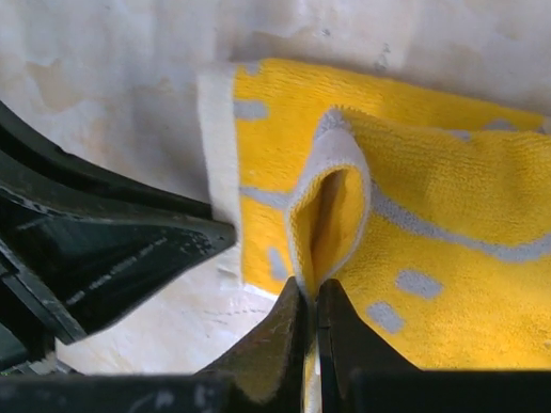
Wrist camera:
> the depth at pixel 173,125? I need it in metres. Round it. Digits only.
0.24
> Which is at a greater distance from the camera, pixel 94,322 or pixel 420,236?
pixel 94,322
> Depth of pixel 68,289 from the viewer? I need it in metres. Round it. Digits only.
0.20
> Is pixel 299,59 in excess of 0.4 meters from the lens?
No
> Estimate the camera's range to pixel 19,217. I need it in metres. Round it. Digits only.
0.17
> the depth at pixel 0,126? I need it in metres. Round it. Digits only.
0.18
